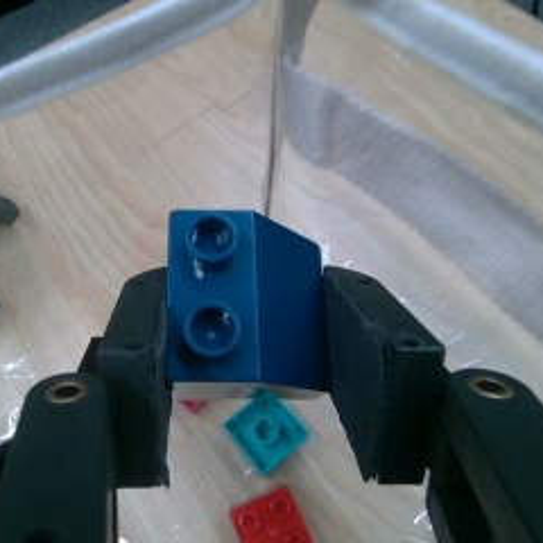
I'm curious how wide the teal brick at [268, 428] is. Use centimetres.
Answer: 3.3 cm
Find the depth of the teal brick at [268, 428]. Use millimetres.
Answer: 250 mm
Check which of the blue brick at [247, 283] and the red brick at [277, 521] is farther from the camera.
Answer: the red brick
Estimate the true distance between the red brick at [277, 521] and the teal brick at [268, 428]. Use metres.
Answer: 0.042 m
